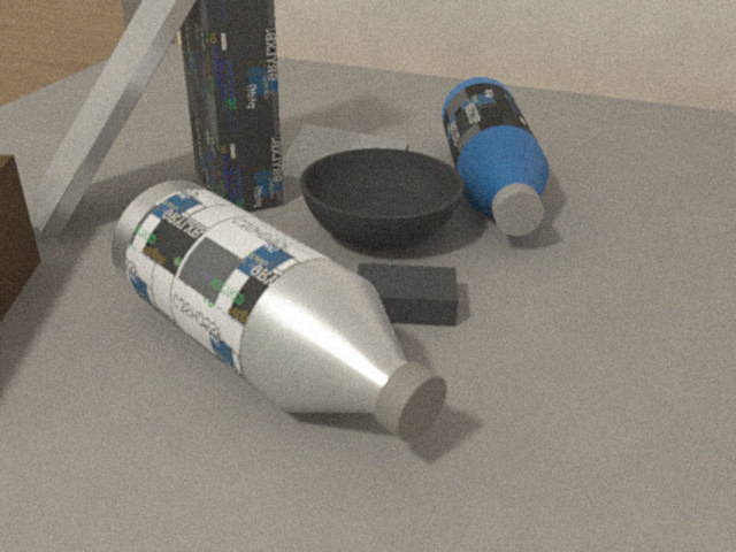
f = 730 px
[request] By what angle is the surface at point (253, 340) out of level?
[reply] 68 deg
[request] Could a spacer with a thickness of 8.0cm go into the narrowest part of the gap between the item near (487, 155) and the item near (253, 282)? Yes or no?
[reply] yes
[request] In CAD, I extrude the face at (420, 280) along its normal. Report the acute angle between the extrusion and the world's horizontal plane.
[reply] 90 deg
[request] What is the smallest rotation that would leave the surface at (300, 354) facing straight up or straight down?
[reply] 64 deg
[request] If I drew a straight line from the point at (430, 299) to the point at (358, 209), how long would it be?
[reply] 13.4cm
